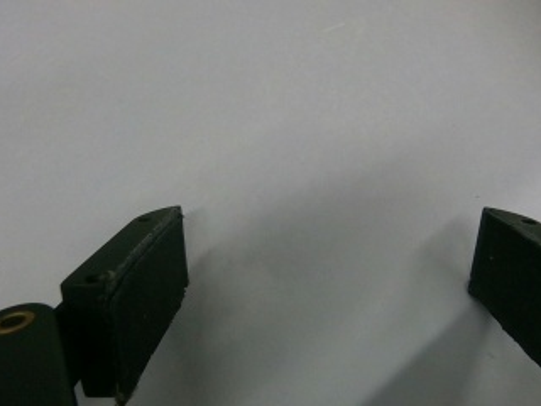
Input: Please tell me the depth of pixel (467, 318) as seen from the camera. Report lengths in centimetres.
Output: 9.8 centimeters.
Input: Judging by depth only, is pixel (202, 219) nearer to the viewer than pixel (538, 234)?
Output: No.
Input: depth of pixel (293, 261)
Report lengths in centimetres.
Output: 11.0 centimeters.
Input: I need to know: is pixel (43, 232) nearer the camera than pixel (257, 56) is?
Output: Yes.
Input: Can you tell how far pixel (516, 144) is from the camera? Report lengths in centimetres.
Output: 12.2 centimeters.
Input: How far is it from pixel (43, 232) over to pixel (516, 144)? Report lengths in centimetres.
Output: 16.1 centimeters.
